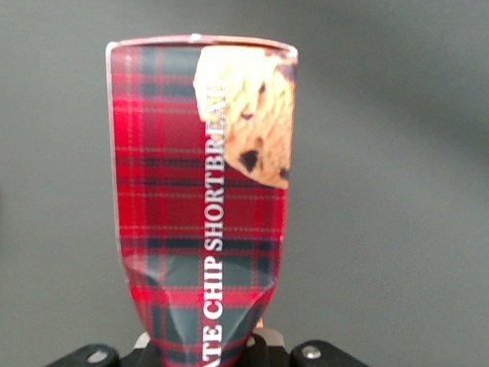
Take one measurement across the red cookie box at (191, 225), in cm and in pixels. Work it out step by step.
Physical size ≈ 4.0 cm
Edge pixels: (118, 230), (285, 220)
Size in the image = √((285 - 118)² + (230 - 220)²) = 167 px
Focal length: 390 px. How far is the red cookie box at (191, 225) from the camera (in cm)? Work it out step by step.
Depth = focal length · physical size / size in the image = 390 · 4.0 / 167 = 9.3 cm
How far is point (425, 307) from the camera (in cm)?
56.3
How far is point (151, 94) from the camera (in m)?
0.088
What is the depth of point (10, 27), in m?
0.437
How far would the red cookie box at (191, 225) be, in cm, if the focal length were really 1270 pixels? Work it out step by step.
Depth = focal length · physical size / size in the image = 1270 · 4.0 / 167 = 30.4 cm
